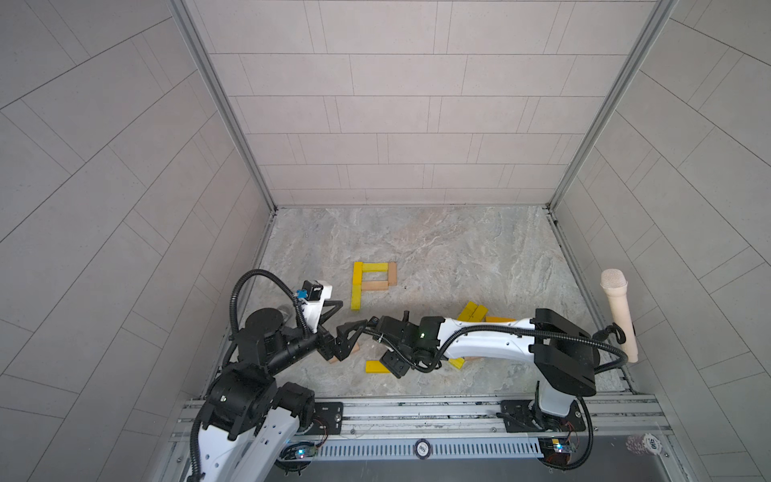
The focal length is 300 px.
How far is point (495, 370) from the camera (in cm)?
82.7
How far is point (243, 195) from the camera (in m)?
1.039
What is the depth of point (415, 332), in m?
0.633
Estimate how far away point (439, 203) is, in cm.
126.3
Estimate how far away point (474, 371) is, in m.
0.829
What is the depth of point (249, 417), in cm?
44.2
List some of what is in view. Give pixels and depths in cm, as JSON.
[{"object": "natural wood block", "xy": [393, 265], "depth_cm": 103.0}, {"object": "yellow block", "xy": [366, 266], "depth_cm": 104.1}, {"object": "yellow block", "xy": [357, 266], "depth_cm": 102.5}, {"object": "natural wood block upright", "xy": [370, 284], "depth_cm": 98.6}]
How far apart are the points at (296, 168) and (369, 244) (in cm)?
39.4
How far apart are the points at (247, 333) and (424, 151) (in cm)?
82.3
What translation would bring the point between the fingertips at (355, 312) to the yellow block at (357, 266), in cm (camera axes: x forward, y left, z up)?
39.0, 5.4, 5.3
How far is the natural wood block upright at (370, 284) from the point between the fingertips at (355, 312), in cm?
35.2
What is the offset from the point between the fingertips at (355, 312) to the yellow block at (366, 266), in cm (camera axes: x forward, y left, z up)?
40.6, 2.4, 4.8
